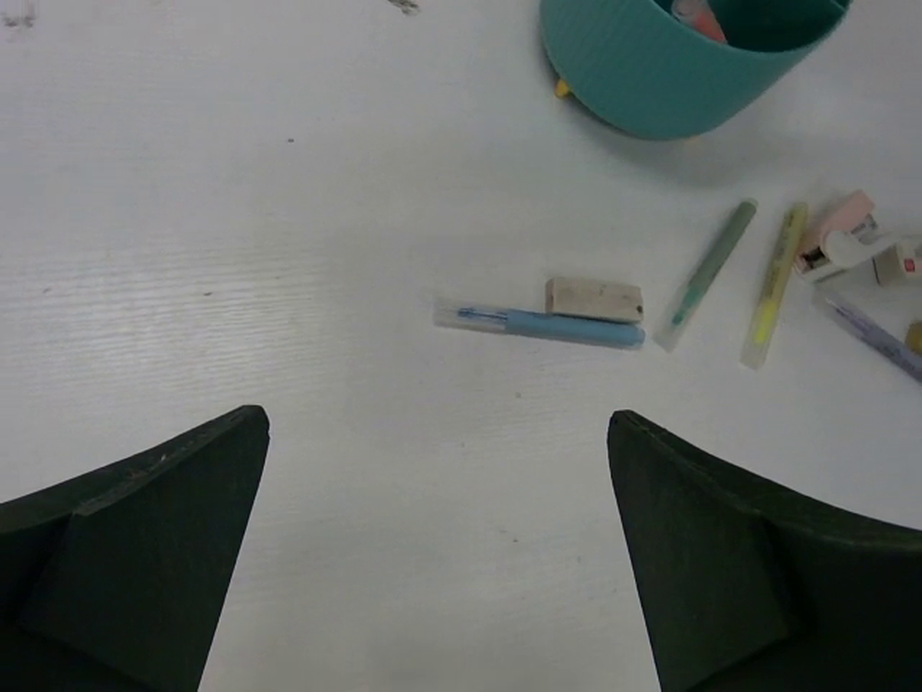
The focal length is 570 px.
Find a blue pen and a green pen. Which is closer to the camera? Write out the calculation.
Blue pen: at (504, 320), depth ≈ 29.6 cm
Green pen: at (686, 302), depth ≈ 32.6 cm
Depths: 29.6 < 32.6
Closer to the camera: blue pen
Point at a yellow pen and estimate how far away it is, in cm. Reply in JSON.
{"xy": [764, 323], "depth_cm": 33.8}
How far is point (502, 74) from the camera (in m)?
0.338
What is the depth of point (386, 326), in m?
0.289
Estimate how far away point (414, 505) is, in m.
0.273
